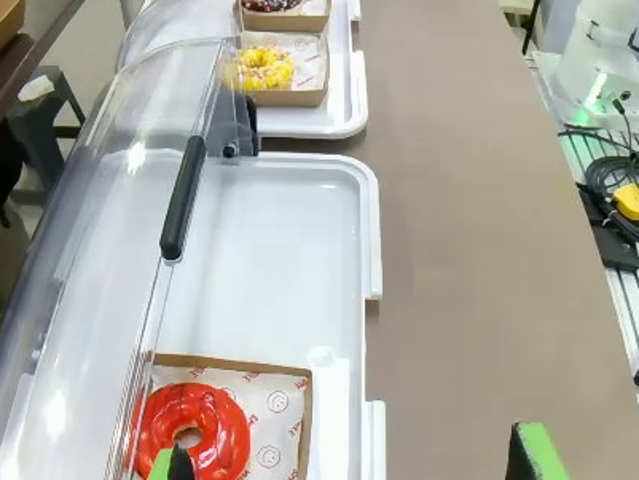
**Question:** Which of the spot at (187, 354) and the spot at (40, 445) is at the greater distance from the camera?
**Answer:** the spot at (187, 354)

**Question:** How far apart, point to point, are the spot at (32, 287) and the spot at (61, 204) (centimeters)?
**Answer:** about 7.4cm

**Question:** What's the z-distance of the spot at (32, 287) from the camera (centimeters)?
**Answer:** about 34.9cm

**Question:** How far from the camera would you say the spot at (301, 174) is (centimeters)?
**Answer:** about 60.6cm

**Question:** What is the direct line distance between the spot at (301, 174) and the spot at (160, 385) (centimeters)?
**Answer:** about 27.1cm

**Question:** Find the depth of the spot at (61, 204). In centimeters, please.
**Answer:** about 39.6cm

